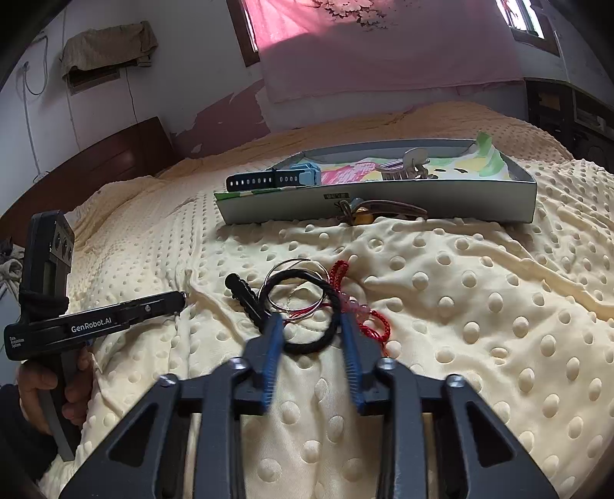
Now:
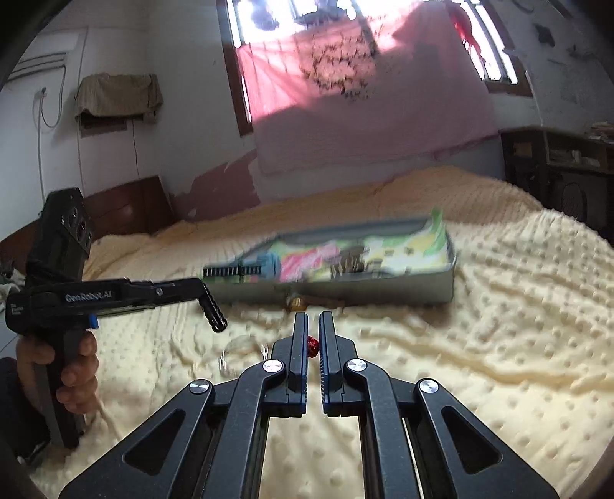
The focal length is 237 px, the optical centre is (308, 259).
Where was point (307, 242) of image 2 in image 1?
[338, 161]
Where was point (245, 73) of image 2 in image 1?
[248, 5]
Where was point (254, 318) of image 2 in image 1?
[301, 234]
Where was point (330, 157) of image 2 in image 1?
[345, 84]
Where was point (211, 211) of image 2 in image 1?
[216, 145]
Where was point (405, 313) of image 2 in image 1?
[493, 229]
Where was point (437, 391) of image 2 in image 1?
on the gripper
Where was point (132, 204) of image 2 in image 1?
[131, 149]
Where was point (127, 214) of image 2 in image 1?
[126, 160]
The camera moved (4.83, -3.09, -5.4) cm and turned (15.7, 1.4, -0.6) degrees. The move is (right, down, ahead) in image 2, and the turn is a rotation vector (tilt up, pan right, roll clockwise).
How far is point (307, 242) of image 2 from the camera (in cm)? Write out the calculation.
Same point in image 1: (338, 161)
Lens distortion: too large to triangulate
Depth by eye ≈ 50.5 cm
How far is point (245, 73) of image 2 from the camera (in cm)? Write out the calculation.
Same point in image 1: (248, 5)
Lens distortion: too large to triangulate
Depth by eye ≈ 110.2 cm
